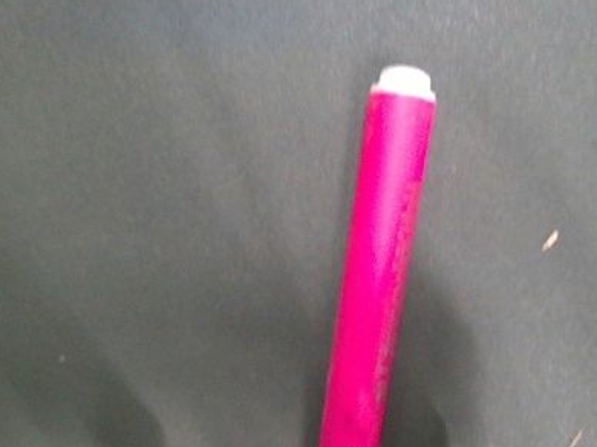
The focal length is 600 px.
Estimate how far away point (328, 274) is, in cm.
15.3
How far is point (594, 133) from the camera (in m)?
0.143
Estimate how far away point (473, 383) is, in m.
0.156
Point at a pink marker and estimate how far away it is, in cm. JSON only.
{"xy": [400, 101], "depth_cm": 13.2}
